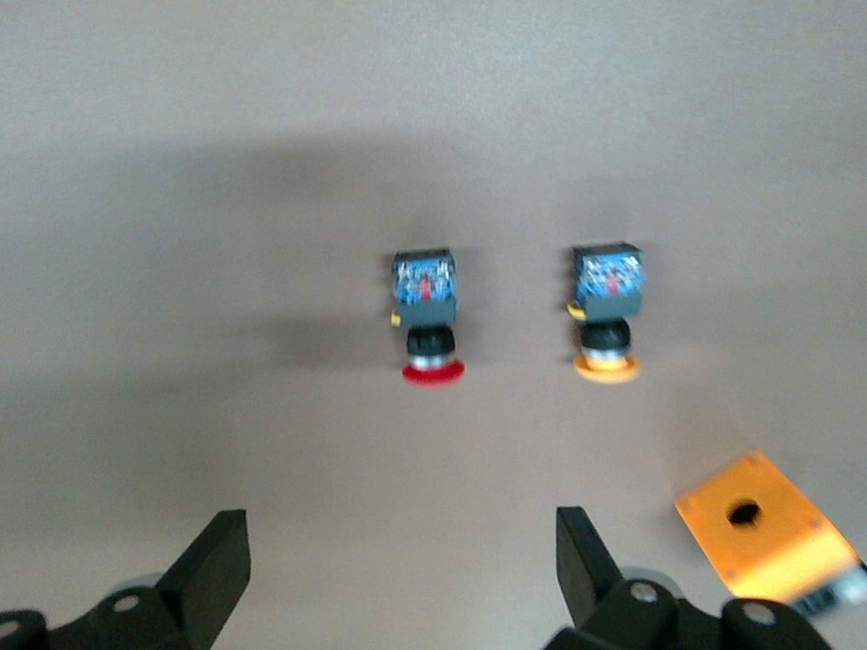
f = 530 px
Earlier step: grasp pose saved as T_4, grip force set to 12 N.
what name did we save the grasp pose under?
T_4
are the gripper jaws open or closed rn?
The gripper jaws are open.
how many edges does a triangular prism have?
9 edges
What's the sideways correction so the jaws line up with the yellow button located at (606,305)? Roughly is fine. Say it as you would aloud.
Right four inches.
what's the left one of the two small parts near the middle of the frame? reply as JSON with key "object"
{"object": "red push button"}
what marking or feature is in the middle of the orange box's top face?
a round dark hole
